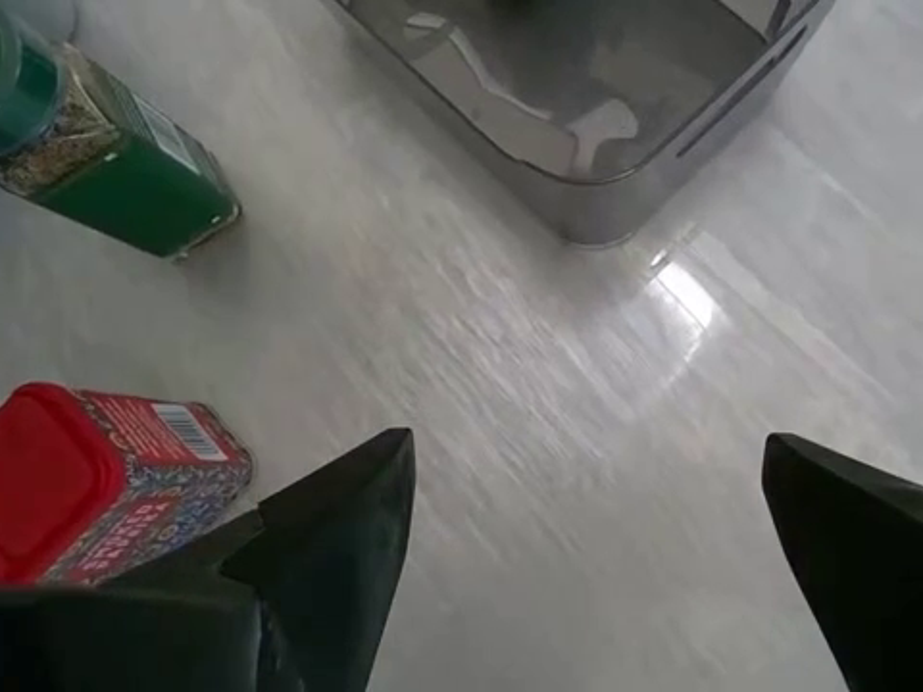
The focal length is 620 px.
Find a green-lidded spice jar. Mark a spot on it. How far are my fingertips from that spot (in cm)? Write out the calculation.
Where the fingertips would meet: pixel (589, 455), depth ≈ 10.9 cm
Green-lidded spice jar: pixel (75, 145), depth ≈ 20.0 cm
Forward = object depth − fingertip depth = 20.0 − 10.9 = 9.1 cm
Right of the fingertips ≈ -15.8 cm
Down from the fingertips ≈ -8.5 cm
Total distance = √(forward² + right² + down²) = √(9.1² + (-15.8)² + (-8.5)²) = 20.1 cm
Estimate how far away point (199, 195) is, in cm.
25.3
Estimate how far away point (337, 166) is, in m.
0.284
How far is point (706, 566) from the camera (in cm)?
23.4
